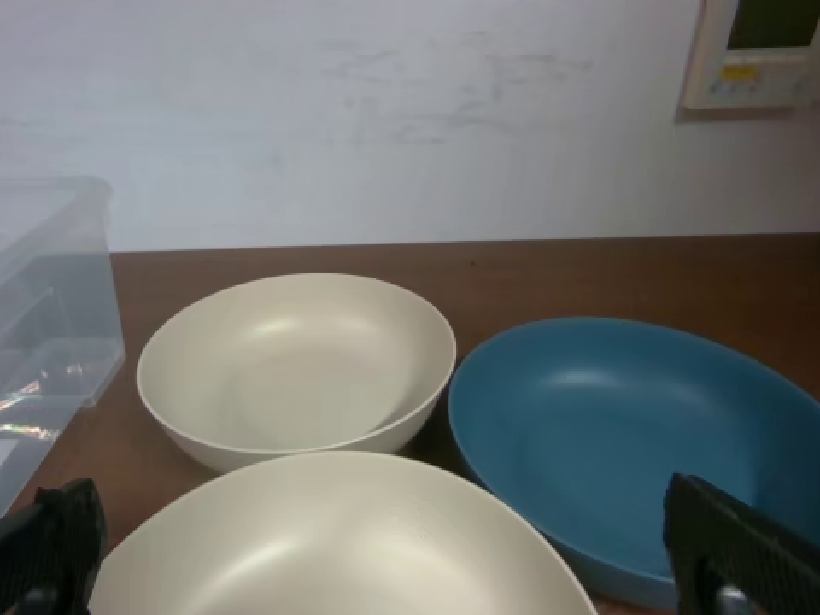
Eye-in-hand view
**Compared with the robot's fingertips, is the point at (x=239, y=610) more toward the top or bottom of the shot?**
bottom

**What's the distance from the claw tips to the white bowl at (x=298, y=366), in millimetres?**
329 millimetres

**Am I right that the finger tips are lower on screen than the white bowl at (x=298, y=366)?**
yes

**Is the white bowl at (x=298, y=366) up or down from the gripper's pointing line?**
down

